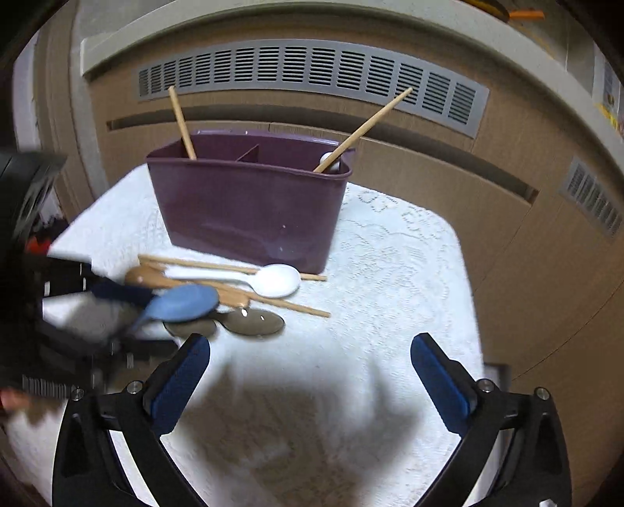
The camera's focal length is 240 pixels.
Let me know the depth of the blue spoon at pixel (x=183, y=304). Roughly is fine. In camera coordinates, the blue spoon at pixel (x=183, y=304) has a depth of 17 centimetres.
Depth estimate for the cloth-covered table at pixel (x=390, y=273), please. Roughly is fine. The distance between the lens and the cloth-covered table at pixel (x=390, y=273) is 24 centimetres.
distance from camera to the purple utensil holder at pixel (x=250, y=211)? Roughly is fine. The purple utensil holder at pixel (x=250, y=211) appears at a camera distance of 19 centimetres.
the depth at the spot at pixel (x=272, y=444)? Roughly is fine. The distance between the camera and the spot at pixel (x=272, y=444) comes out to 12 centimetres.
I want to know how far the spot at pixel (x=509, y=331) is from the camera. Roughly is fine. The picture puts the spot at pixel (x=509, y=331) at a depth of 45 centimetres.
